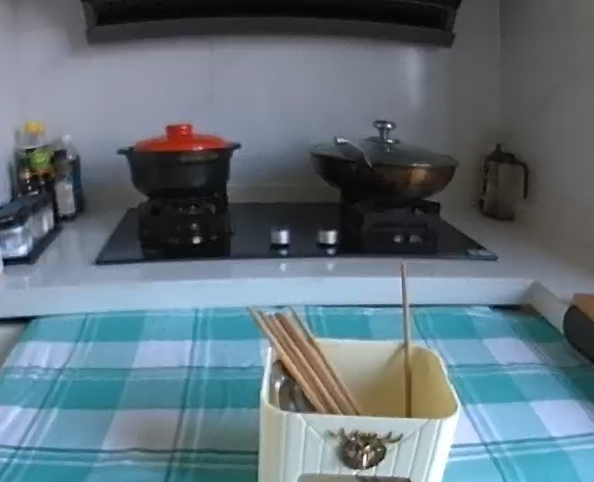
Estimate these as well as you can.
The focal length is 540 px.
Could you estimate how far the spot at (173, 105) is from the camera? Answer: 1.331 meters.
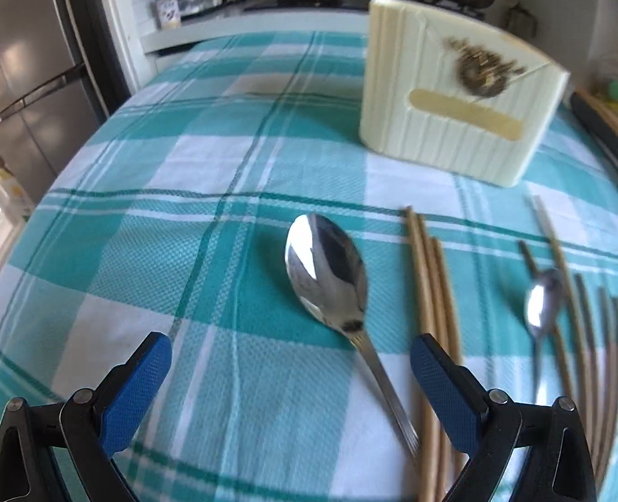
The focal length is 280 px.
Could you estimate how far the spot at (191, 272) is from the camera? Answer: 0.162 meters.
